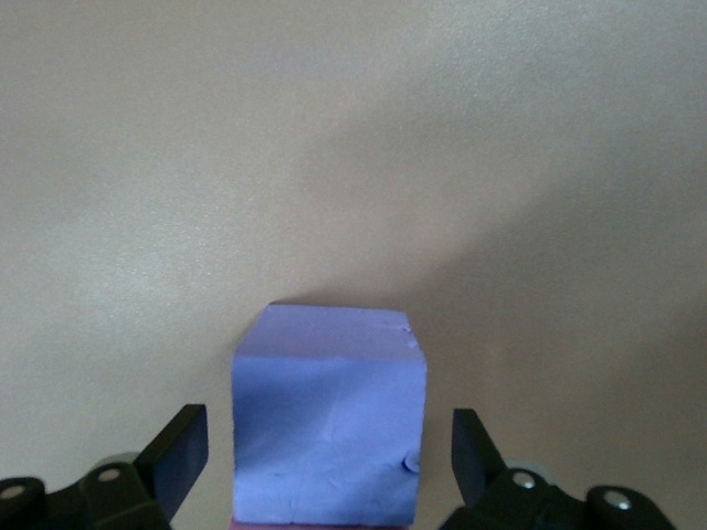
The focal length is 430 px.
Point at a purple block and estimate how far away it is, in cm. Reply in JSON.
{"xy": [329, 378], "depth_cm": 13.0}
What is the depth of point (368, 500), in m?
0.135
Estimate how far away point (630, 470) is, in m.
0.202
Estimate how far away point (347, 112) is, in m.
0.171
